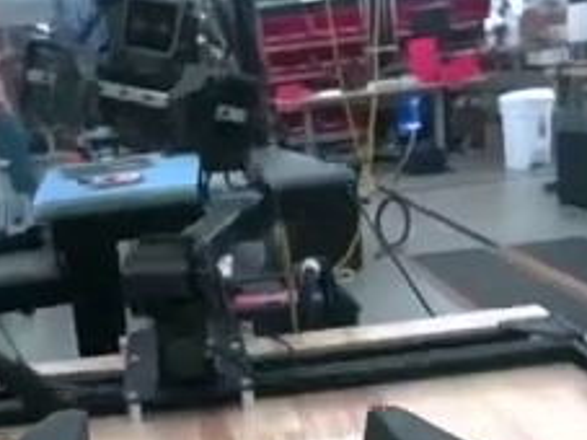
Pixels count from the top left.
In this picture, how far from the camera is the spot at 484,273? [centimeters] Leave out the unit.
417.1
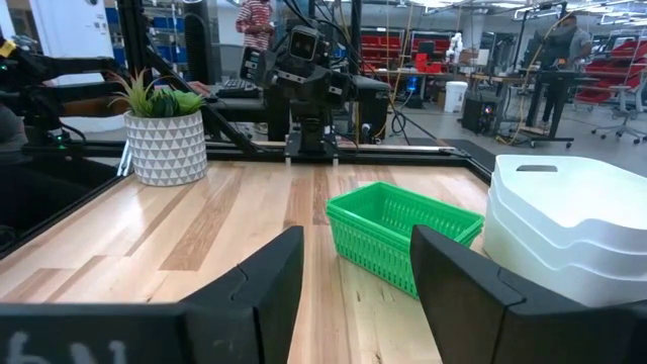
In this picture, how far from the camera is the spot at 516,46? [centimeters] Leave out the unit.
412.9
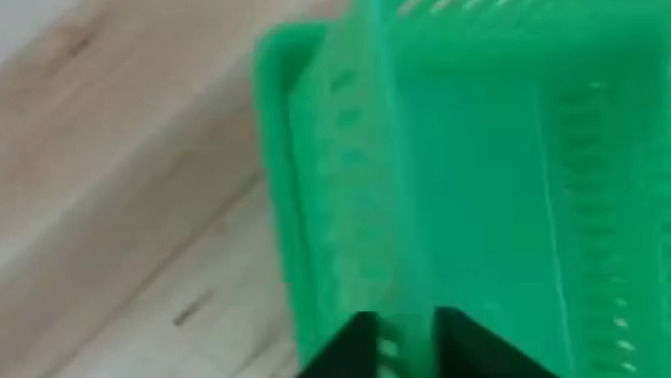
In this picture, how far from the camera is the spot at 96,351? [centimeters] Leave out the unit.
18.9
